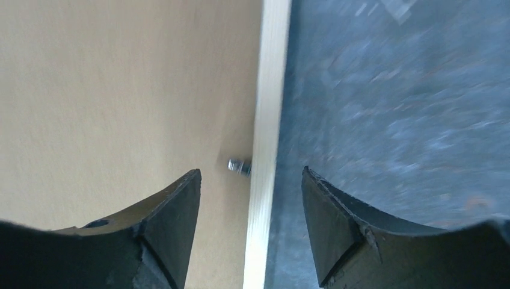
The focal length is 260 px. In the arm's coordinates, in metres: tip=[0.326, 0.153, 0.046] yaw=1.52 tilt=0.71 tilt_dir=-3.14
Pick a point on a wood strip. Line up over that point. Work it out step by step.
Wood strip: at (271, 56)
Spot straight below the gripper: (252, 166)
Error right in the picture ≈ 0.012 m
Error up in the picture ≈ 0.068 m
Picture right, in the arm's axes = (cos(yaw), sin(yaw)) = (cos(1.52), sin(1.52)) = (0.051, 0.999)
Picture up, in the arm's axes = (-sin(yaw), cos(yaw)) = (-0.999, 0.051)
Move = error right × picture right + error up × picture up = 0.012 × (0.051, 0.999) + 0.068 × (-0.999, 0.051) = (-0.067, 0.015) m
Target = tip + move = (0.326, 0.153) + (-0.067, 0.015) = (0.259, 0.168) m
Distance to move = √((-0.067)² + 0.015²) = 0.069 m
Already lined up (within 0.02 m)? 0.069 ≥ 0.02, so no
